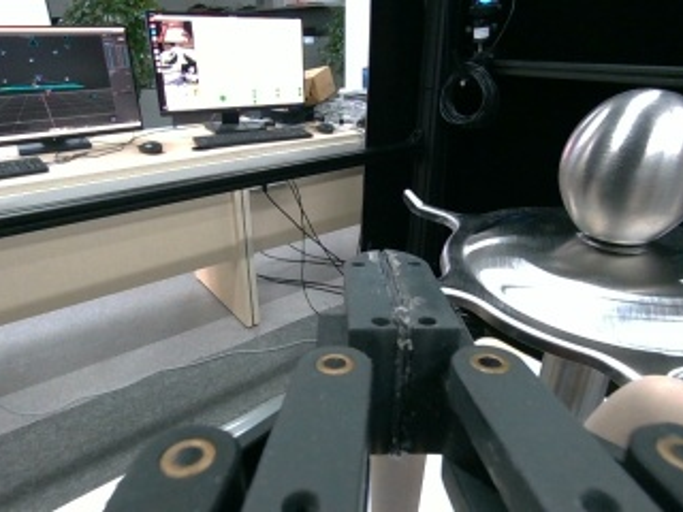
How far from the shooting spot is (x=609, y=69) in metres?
1.09

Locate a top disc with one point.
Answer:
(622,289)

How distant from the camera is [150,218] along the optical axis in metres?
1.54

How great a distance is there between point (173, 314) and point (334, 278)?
75.6 centimetres

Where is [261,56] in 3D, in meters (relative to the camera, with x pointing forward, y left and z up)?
(1.867, 0.323, 0.804)

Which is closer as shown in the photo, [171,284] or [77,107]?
[77,107]

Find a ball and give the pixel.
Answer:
[637, 163]

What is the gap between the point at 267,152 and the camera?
1.62 m

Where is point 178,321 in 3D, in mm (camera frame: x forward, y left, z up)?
(2009, 707, -282)

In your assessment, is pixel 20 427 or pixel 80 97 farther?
pixel 80 97

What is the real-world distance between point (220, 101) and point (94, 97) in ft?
1.47

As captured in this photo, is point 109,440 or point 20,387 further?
point 20,387

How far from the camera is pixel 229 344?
6.072ft

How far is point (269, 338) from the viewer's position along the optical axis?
1.88m

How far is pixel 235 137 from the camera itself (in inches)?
67.80

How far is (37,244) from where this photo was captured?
1361 mm

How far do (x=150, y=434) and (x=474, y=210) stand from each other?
125.2 cm

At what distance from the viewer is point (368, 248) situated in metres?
1.69

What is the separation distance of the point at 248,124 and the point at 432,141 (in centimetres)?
87.8
